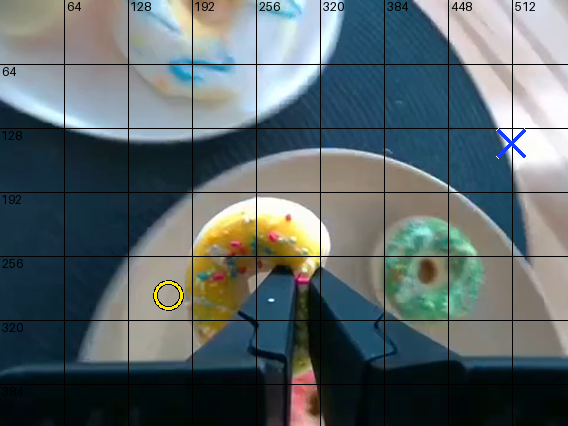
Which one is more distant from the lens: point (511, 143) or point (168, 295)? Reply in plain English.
Farther: point (511, 143)
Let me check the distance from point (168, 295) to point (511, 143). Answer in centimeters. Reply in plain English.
Around 22.5 centimeters.
